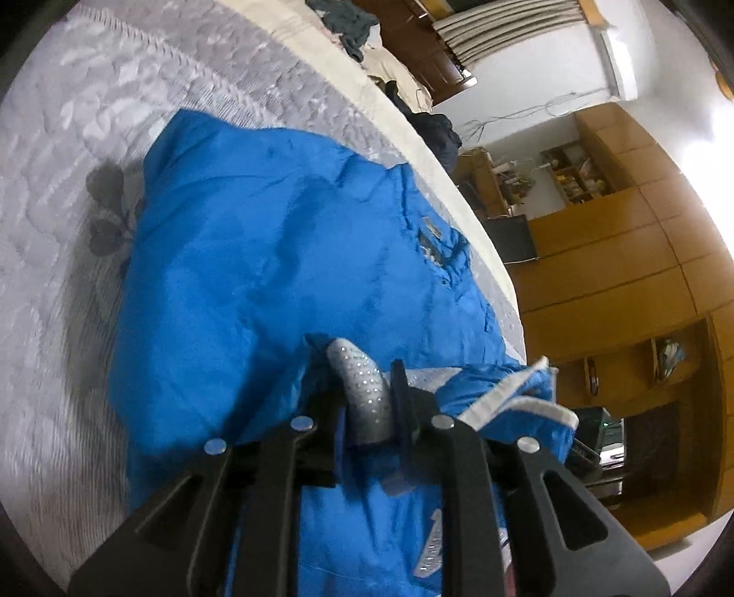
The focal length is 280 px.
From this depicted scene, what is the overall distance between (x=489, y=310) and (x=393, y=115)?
1.217ft

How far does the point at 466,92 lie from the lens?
80.25 inches

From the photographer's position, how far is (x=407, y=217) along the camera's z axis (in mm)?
272

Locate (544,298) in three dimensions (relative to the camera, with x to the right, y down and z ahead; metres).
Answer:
(1.184, -0.018, 1.637)

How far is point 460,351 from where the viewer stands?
0.25 m

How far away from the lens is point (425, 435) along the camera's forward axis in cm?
7.4

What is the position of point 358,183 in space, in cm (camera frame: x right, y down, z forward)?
(-0.8, -9.4, 21.2)

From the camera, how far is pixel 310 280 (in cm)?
12.4

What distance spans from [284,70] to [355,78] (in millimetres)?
194

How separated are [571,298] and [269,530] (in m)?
2.00

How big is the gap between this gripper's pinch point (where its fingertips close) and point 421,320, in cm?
8.0

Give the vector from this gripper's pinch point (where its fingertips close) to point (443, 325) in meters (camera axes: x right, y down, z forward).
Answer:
(0.061, -0.015, 0.094)

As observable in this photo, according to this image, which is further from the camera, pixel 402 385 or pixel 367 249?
pixel 367 249

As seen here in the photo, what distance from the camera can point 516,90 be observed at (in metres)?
1.89

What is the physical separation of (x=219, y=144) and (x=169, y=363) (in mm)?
82

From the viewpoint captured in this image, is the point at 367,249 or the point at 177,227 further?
the point at 367,249

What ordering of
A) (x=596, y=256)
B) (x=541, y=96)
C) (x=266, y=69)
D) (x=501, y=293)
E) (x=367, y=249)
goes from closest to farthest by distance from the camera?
(x=367, y=249) < (x=266, y=69) < (x=501, y=293) < (x=596, y=256) < (x=541, y=96)

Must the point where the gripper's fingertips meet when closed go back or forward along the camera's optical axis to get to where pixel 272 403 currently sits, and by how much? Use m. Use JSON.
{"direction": "back", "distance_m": 0.043}

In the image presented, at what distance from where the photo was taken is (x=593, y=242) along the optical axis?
1.49 metres

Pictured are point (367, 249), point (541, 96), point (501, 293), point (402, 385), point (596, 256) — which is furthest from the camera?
point (541, 96)

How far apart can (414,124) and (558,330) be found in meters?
1.54

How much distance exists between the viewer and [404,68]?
1651 mm

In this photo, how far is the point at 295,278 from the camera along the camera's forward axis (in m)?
0.12

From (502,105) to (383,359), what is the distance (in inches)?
121.58

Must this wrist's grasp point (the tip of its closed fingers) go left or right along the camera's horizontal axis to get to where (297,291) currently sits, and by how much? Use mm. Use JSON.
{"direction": "left", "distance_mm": 30}

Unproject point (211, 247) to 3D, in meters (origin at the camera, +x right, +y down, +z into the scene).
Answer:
(-0.054, -0.018, 0.085)

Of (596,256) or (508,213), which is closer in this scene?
(596,256)
